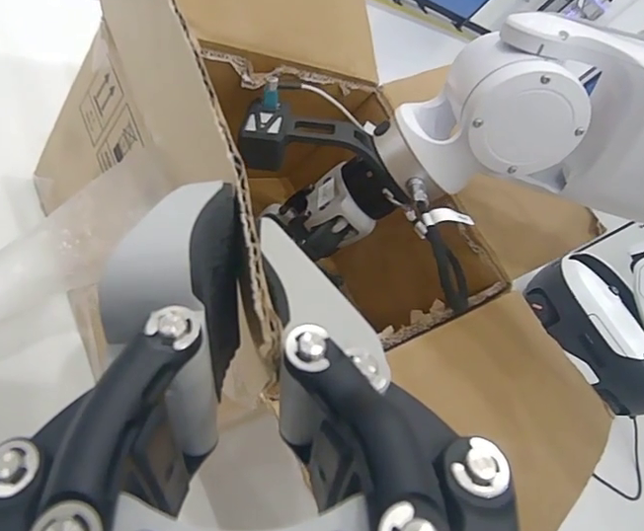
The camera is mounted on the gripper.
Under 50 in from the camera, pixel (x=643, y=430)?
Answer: Nope
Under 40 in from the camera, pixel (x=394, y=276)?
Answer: Yep
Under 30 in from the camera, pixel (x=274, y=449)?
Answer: Yep
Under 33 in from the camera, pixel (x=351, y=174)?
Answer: Yep
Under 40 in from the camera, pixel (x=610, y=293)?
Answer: Nope
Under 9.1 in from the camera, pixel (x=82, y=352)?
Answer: Nope
